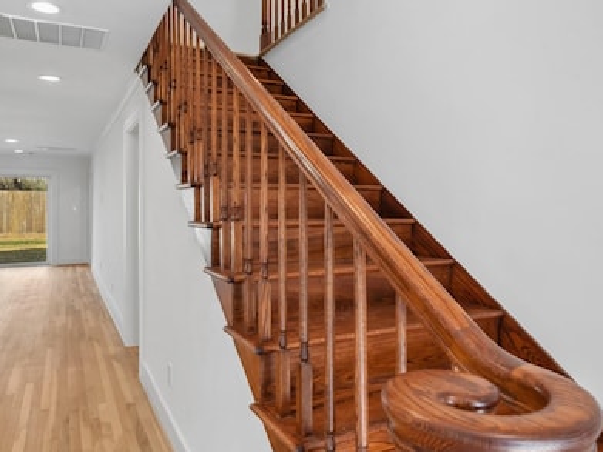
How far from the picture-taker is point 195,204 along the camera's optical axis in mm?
2063

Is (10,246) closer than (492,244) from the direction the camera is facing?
No

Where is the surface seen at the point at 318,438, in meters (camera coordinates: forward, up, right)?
(1.22, -0.55, 0.04)

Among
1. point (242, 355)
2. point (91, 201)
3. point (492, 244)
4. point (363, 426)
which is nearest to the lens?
point (363, 426)

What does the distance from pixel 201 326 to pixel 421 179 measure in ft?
4.03

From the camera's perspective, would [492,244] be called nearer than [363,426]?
No

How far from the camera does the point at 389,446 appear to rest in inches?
55.4

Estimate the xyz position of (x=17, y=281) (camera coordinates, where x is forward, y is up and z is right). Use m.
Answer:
(7.90, -0.95, -4.87)

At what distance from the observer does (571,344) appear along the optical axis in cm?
162

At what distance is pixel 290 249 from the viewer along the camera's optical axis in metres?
2.02

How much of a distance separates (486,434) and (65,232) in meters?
11.0

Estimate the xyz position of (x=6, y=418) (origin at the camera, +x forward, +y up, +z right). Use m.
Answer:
(2.87, -1.20, -1.83)

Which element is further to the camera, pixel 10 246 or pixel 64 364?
pixel 10 246

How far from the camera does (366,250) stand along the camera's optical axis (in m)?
0.94

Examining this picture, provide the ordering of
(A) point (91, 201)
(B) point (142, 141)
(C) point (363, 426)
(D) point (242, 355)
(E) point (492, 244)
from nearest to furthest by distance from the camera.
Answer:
(C) point (363, 426) < (D) point (242, 355) < (E) point (492, 244) < (B) point (142, 141) < (A) point (91, 201)

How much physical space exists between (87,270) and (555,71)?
9388mm

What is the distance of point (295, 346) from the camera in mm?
1414

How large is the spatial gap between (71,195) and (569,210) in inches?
401

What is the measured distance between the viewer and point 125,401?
3.14m

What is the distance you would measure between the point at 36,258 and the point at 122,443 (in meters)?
9.06

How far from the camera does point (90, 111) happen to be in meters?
5.03

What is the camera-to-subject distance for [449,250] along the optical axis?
81.4 inches

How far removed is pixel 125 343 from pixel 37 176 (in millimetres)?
6841
